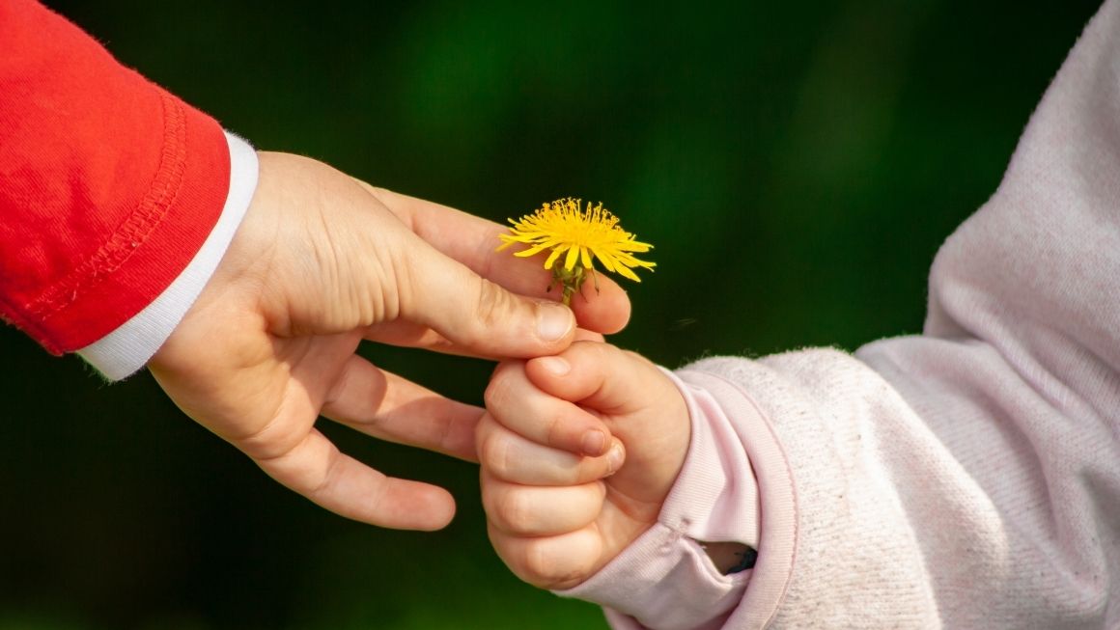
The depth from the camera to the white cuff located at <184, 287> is 336 millimeters.
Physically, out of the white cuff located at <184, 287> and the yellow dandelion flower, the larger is the white cuff.
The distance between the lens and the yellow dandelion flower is 350 millimeters.
